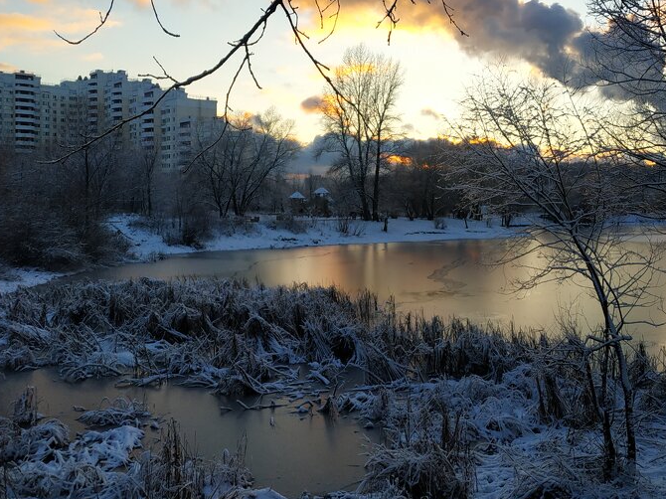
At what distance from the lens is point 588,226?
5.37 metres

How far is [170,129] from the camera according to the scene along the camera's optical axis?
62.4m

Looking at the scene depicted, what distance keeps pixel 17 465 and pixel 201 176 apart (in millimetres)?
39446

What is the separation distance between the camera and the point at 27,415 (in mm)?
7430

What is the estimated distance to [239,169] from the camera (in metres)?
46.4

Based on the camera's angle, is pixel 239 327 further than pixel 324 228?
No

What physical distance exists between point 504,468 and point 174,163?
2790 inches

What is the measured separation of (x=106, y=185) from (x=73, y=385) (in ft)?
105

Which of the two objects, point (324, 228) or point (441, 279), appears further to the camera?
point (324, 228)

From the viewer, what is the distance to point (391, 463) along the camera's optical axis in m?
4.99

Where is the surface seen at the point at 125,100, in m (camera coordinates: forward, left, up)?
(69.24, 23.27, 16.75)

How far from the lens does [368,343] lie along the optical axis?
33.8 feet

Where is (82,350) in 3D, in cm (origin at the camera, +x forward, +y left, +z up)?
(1056, 421, -168)

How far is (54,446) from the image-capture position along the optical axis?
6.29m

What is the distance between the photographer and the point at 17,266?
2347 centimetres

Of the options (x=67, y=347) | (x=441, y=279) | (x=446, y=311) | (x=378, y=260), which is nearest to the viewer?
(x=67, y=347)

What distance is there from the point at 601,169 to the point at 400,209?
47.1 meters

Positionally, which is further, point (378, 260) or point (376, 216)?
point (376, 216)

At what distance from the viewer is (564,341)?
846cm

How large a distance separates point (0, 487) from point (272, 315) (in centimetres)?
766

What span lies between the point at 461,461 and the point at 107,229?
26699 millimetres

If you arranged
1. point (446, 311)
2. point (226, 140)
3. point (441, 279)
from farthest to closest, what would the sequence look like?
point (226, 140)
point (441, 279)
point (446, 311)

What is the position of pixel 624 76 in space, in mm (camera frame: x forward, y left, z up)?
(5969, -2880, 1714)
